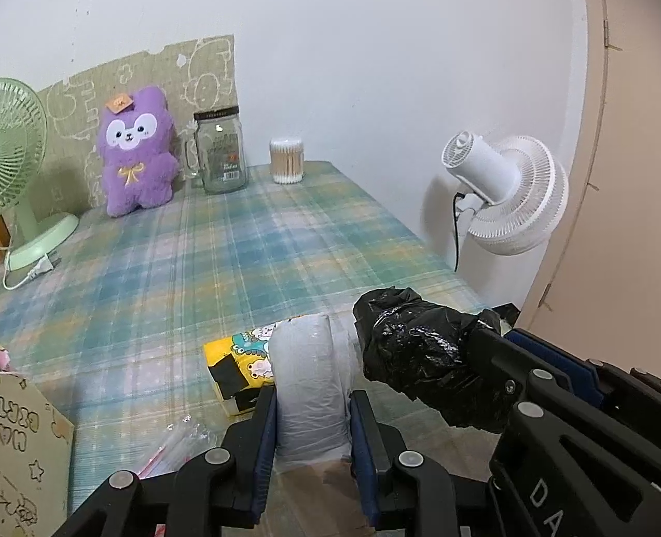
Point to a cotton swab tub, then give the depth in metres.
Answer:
(287, 161), 0.502 metres

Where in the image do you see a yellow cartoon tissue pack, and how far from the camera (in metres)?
(239, 366), 0.183 metres

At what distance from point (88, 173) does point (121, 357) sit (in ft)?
1.556

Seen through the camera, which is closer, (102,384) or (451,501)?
(451,501)

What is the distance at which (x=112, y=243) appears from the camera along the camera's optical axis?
37.3 cm

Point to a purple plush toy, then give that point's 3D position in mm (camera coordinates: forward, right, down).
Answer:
(135, 152), at (416, -301, -197)

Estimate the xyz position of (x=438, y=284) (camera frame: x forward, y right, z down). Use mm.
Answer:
(295, 104, 13)

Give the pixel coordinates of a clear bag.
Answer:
[182,444]

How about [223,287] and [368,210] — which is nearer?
[223,287]

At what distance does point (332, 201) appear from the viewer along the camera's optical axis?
0.453 m

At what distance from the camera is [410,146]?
68.8 cm

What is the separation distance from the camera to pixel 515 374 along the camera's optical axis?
92mm

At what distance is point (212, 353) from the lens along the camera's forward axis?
0.189 metres

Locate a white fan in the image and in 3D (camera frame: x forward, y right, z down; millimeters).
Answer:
(508, 191), at (578, 368, -171)

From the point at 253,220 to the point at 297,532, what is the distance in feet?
1.161

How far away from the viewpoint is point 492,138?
0.739 metres

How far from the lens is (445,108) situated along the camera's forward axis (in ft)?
2.158

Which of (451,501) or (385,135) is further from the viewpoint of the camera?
(385,135)

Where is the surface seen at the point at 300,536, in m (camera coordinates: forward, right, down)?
(0.119, -0.013, 0.134)

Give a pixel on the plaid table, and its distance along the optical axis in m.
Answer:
(213, 253), 0.339 m

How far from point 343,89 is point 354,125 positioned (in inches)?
3.24

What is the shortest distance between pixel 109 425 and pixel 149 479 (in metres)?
0.154

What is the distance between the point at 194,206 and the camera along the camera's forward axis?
45.6 cm
